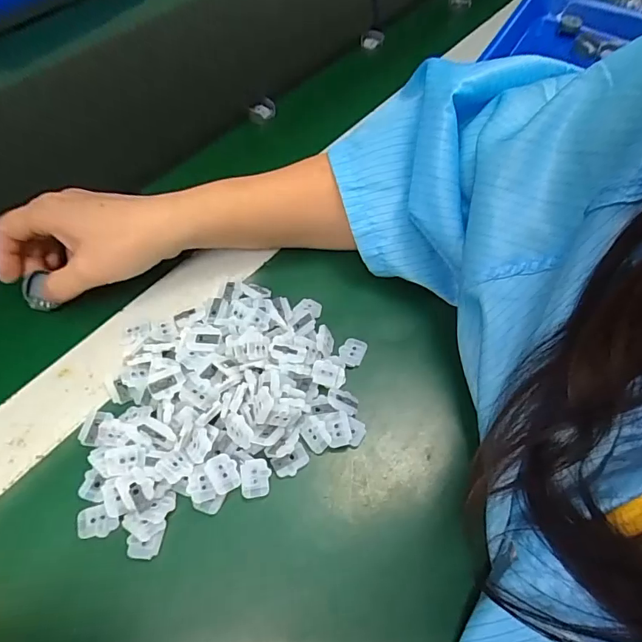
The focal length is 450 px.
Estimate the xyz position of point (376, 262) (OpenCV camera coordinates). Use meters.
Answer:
(0.041, -0.042, 0.326)

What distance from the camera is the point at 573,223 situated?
24.0cm

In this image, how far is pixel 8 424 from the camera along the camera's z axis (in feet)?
0.948

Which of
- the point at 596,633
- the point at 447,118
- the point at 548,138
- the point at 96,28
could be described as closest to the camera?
the point at 596,633

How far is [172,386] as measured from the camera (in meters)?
0.279

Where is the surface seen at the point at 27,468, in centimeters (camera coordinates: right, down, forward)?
(-17.4, 8.8, 27.4)

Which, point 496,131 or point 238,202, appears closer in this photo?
point 496,131

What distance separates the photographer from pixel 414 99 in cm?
32.1

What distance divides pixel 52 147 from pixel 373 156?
43.0cm

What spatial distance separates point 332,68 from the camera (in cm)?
50.9

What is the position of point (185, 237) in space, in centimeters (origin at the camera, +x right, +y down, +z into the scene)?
(-9.1, -5.6, 31.9)

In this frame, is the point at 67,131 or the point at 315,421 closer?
the point at 315,421

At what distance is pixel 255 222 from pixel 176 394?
13.3 centimetres

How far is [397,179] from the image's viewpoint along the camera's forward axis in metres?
0.315

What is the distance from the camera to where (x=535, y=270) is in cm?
25.0

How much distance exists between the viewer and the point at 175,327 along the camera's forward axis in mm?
323

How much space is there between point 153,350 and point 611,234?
0.268 m

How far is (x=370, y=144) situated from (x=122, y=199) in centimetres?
17.2

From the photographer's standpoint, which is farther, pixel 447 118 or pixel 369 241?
pixel 369 241

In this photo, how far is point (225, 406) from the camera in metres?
0.274

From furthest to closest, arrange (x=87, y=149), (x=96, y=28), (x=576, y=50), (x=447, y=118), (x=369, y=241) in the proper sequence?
(x=96, y=28) > (x=87, y=149) > (x=576, y=50) > (x=369, y=241) > (x=447, y=118)

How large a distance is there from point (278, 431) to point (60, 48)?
0.645 metres

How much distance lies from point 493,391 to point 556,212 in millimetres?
106
